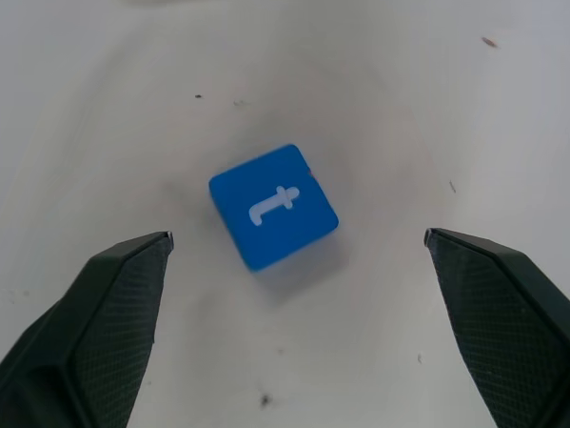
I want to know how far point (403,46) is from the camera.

7.0in

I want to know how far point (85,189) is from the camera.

5.5in

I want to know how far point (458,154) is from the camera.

6.5in

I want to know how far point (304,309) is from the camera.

5.2in

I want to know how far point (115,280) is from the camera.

2.7in

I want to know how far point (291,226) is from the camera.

4.8in

